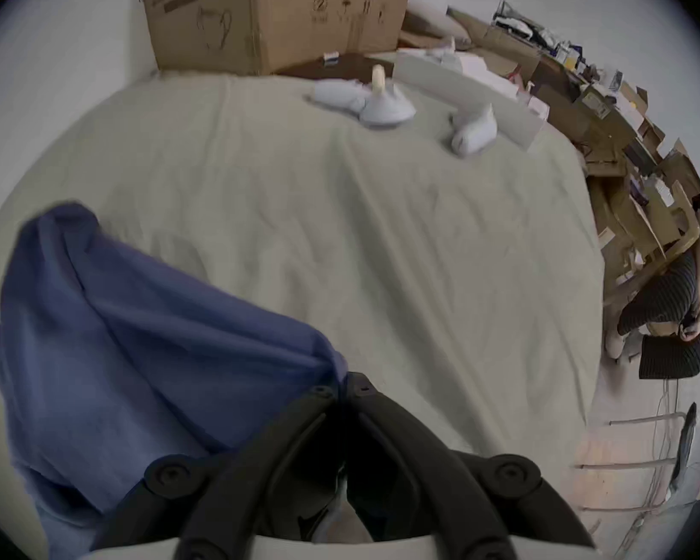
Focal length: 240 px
**Depth reading at the spot at (245, 379)? I need it in inches. Roughly is fine.**
5 inches

**Okay, the spot at (189, 244) versus the spot at (178, 129): which one's closer to the camera?
(A) the spot at (178, 129)
(B) the spot at (189, 244)**
(B)

**Distance between the spot at (316, 67) and the spot at (506, 390) please
(A) 22 inches
(B) 14 inches
(C) 9 inches
(D) 33 inches**
(A)

**Find the distance between the spot at (224, 78) and the camera.
(A) 6 inches
(B) 12 inches**
(B)

**Next: the spot at (316, 67) or the spot at (239, 99), which is closer to the camera?
(A) the spot at (239, 99)
(B) the spot at (316, 67)**
(A)

